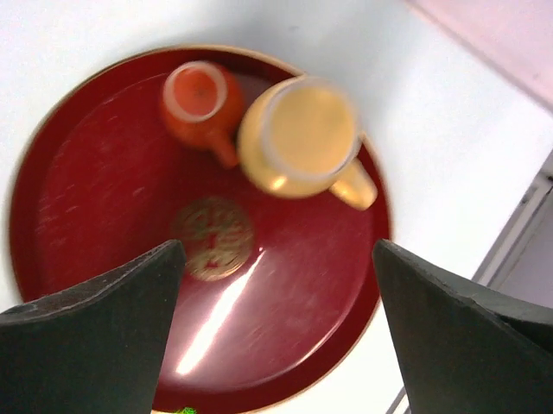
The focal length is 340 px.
Input: Which direction, right or left from the camera's perspective, does the orange mug seen at (202, 98) travel if someone pushes it directly away from the yellow mug seen at (300, 131)?
A. right B. left
Output: B. left
Input: Turning the picture a quarter turn clockwise, is the orange mug seen at (202, 98) then below or above the yellow mug seen at (300, 131)?
A. below B. above
Output: B. above
